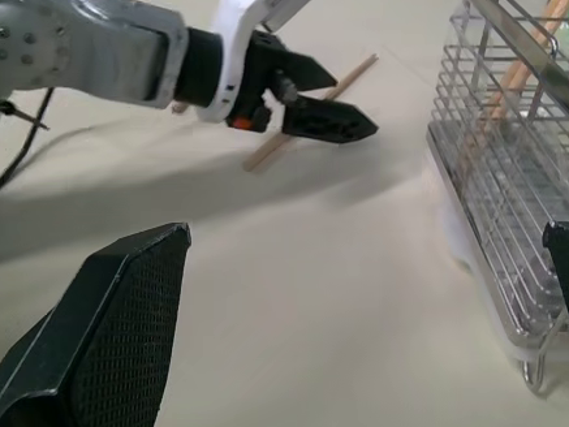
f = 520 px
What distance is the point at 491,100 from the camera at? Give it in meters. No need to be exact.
around 0.32 m

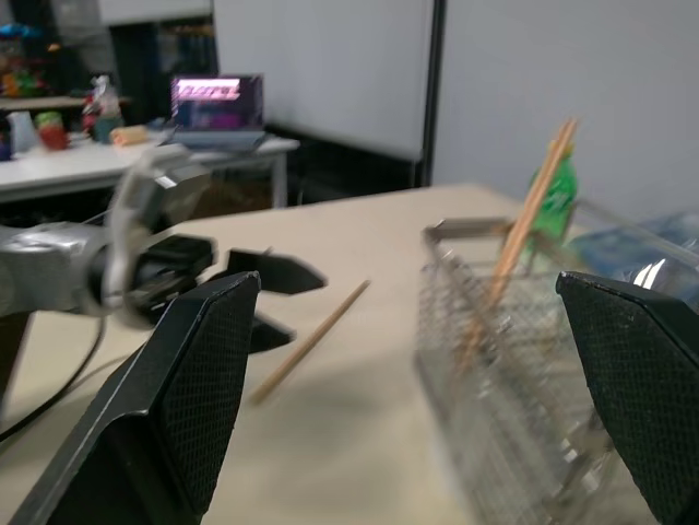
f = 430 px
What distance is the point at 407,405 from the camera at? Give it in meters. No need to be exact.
around 0.36 m

